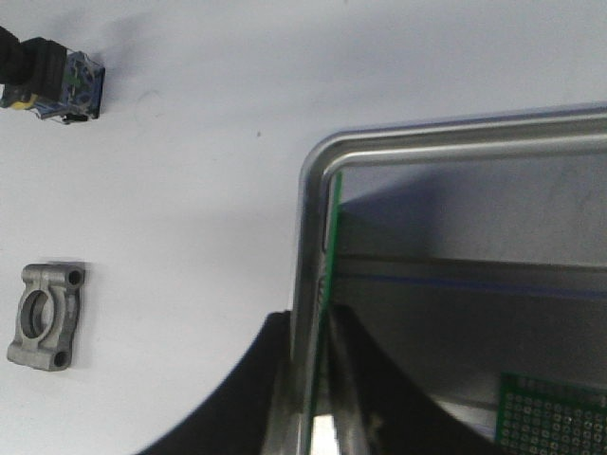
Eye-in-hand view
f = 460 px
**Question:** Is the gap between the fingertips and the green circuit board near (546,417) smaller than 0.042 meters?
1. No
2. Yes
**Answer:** 1

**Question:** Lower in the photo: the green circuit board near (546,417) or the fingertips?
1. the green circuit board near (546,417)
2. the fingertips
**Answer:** 1

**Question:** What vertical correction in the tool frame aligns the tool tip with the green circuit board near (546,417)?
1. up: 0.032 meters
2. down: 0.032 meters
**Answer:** 2

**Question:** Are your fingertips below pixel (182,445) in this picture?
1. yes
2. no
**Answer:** 2

